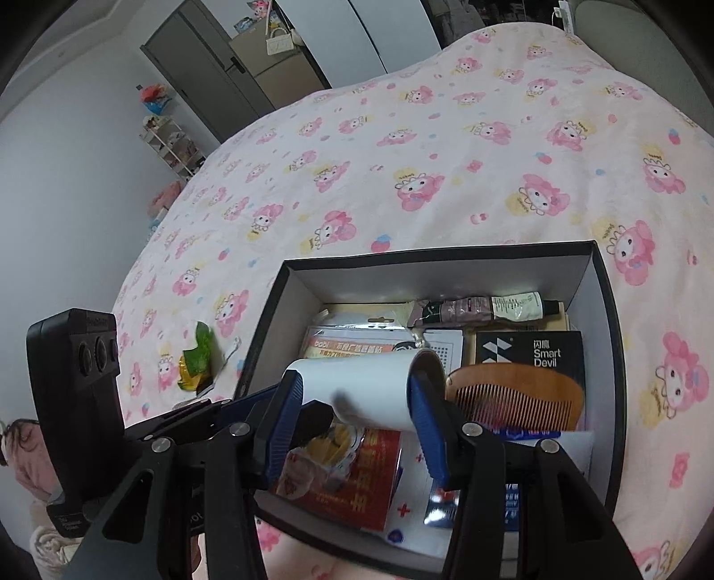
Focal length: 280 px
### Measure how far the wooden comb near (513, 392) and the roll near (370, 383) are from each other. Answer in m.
roughly 0.131 m

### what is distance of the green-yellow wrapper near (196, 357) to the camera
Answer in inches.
The green-yellow wrapper near (196, 357) sits about 14.1 in away.

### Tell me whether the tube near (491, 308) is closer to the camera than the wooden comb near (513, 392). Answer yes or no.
no

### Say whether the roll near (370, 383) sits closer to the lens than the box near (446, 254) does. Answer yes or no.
yes

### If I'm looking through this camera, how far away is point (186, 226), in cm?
74.8 cm, roughly.

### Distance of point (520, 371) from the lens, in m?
0.184 m, roughly.

